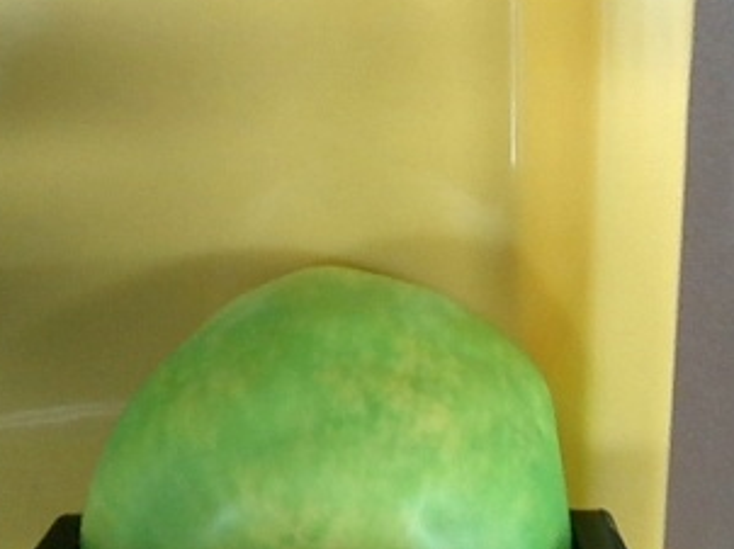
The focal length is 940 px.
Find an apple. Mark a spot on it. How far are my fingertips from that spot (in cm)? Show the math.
Where the fingertips would meet: at (334, 542), depth ≈ 16.4 cm
Apple: at (326, 518), depth ≈ 12.4 cm
Forward = object depth − fingertip depth = 12.4 − 16.4 = -4.0 cm
Right of the fingertips ≈ 0.2 cm
Down from the fingertips ≈ -1.8 cm
Total distance = √(forward² + right² + down²) = √((-4.0)² + 0.2² + (-1.8)²) = 4.4 cm
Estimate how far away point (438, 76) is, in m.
0.169
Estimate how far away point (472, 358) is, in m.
0.144
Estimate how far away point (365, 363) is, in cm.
13.7
